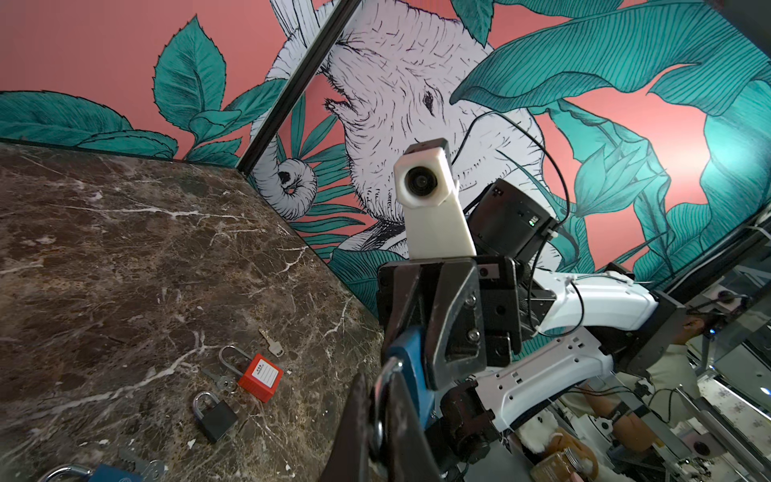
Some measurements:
> To extend this photo's scene beyond the small black padlock at column 214, row 415, continuing away from the gripper, should I add canvas on the right or left edge?
left
> Suppose the image were accidentally flipped top-to-bottom. On which side of centre would the red padlock at column 261, row 378 then be, left or right?
left
